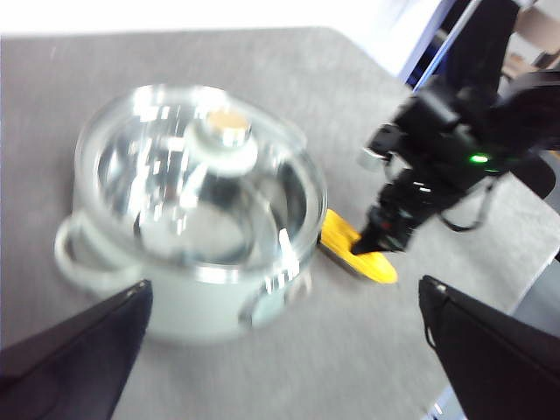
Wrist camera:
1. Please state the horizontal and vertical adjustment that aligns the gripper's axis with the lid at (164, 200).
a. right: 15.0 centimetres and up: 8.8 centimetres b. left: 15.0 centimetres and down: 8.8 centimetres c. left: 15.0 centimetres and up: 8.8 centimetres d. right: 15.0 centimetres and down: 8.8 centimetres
b
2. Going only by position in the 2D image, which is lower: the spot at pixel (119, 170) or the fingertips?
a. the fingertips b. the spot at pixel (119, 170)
a
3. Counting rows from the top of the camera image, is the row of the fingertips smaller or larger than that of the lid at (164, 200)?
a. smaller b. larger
b
